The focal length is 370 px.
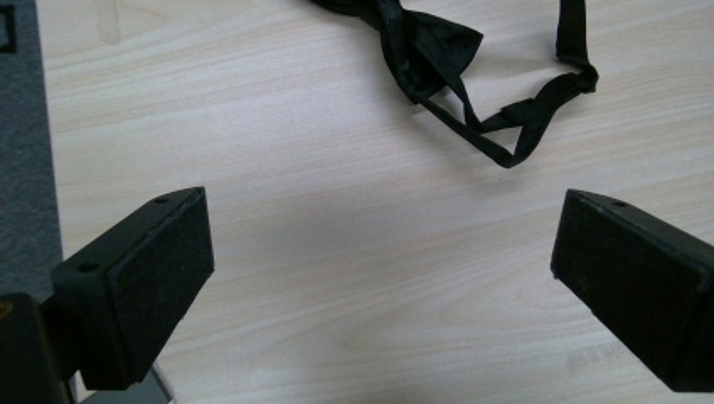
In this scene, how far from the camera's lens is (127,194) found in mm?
168

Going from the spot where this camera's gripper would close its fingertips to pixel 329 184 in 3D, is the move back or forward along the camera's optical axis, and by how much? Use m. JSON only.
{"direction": "forward", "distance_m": 0.062}

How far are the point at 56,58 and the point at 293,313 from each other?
0.17 metres

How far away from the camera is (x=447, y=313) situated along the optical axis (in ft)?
0.55

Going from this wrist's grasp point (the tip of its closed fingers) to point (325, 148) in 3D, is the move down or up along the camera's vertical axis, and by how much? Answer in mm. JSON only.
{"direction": "up", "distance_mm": 27}

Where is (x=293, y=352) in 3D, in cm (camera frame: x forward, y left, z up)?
(16.3, 2.8, -6.7)

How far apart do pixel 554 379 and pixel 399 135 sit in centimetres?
13.5

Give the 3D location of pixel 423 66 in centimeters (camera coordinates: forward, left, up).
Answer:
(17.2, -3.1, 6.4)

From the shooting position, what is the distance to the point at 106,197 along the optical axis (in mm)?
167

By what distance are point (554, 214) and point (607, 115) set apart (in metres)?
0.06

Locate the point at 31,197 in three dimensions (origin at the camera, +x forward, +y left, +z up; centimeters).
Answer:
(61.7, 55.5, 0.8)

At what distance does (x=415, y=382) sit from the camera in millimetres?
164

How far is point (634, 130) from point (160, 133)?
0.23 m

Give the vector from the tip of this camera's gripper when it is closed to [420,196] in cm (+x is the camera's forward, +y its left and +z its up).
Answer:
(6.3, -2.0, 0.5)

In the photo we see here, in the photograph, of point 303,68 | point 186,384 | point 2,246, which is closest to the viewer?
point 186,384

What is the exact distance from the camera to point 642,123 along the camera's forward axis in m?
0.18

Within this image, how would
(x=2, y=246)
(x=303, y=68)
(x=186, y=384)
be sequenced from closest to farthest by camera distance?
(x=186, y=384), (x=303, y=68), (x=2, y=246)

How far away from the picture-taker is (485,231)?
0.17 metres

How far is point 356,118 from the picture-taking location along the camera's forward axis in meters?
0.18

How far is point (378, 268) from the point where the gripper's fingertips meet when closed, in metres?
0.07

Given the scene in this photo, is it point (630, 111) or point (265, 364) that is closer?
point (265, 364)

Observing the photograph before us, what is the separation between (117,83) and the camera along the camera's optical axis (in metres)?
0.17

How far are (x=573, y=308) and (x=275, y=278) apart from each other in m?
0.14

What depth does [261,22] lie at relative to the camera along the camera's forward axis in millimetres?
182

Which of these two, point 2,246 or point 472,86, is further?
point 2,246

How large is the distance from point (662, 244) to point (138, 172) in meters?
0.19
